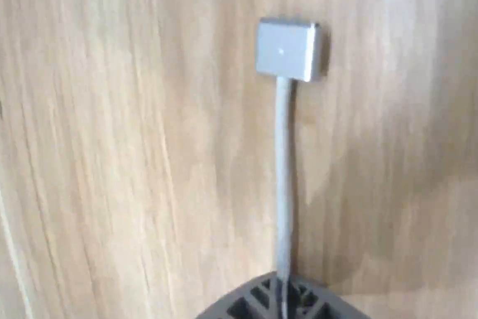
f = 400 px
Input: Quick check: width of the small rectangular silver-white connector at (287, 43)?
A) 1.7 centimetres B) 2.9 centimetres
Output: A) 1.7 centimetres
